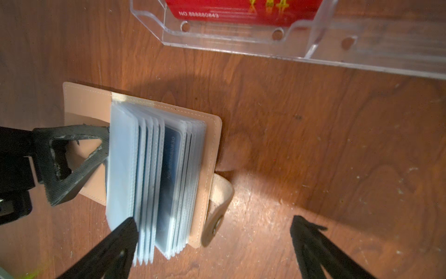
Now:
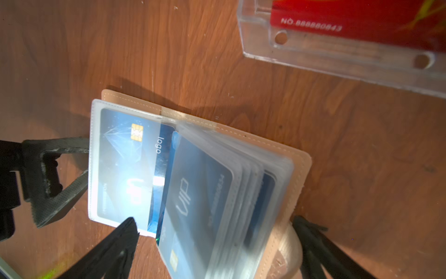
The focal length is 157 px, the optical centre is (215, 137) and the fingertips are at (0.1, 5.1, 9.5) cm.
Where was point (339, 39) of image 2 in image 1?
[224, 24]
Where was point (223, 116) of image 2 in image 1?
[155, 95]
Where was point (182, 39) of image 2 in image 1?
[117, 35]
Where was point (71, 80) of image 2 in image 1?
[36, 79]
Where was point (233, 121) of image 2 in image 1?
[162, 98]
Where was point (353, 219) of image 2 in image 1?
[256, 167]
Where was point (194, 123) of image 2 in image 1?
[134, 103]
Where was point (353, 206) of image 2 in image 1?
[254, 156]
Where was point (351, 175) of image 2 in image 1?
[249, 130]
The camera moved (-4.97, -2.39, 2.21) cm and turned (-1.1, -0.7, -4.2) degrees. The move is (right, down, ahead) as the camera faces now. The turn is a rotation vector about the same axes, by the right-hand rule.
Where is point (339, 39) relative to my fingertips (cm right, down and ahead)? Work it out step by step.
In image 1: (224, 24)
Lens distortion: small
Corrected for the turn = (224, 24) rotated by (1.1, 0.7, 4.2) degrees = (235, 20)
Disparity in x = 235 - 339 = -104 px
Pixels from centre = 235 - 215 = 20 px
Depth = (focal length * move right - pixels from centre * move ahead) / disparity = (157 * (-4.97) - 20 * 2.21) / (-104) = (-780.29 - 44.2) / (-104) = -824.49 / (-104) = 7.9 cm
Right of the camera ≈ 6.3 cm
Down from the camera ≈ -4.6 cm
From the fingertips = (right, down, depth) - fingertips = (6.3, -4.6, 7.9) - (0.1, 5.1, 9.5) = (6.2, -9.7, -1.6) cm
Between the fingers? no
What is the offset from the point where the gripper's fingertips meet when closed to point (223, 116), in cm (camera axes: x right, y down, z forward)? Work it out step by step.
In image 1: (155, 95)
Lens distortion: small
Corrected for the turn = (155, 95) rotated by (1.1, 0.7, 4.2) degrees = (160, 88)
Disparity in x = 160 - 223 = -63 px
Pixels from centre = 160 - 215 = -55 px
Depth = (focal length * move right - pixels from centre * move ahead) / disparity = (157 * (-4.97) - (-55) * 2.21) / (-63) = (-780.29 - (-121.55)) / (-63) = -658.74 / (-63) = 10.5 cm
Right of the camera = (x - centre x) * depth / focal length = (223 - 215) * 10.5 / 157 = 0.5 cm
Down from the camera = (y - centre y) * depth / focal length = (116 - 137) * 10.5 / 157 = -1.4 cm
From the fingertips = (right, down, depth) - fingertips = (0.5, -1.4, 10.5) - (0.1, 5.1, 9.5) = (0.4, -6.5, 1.0) cm
Between the fingers? no
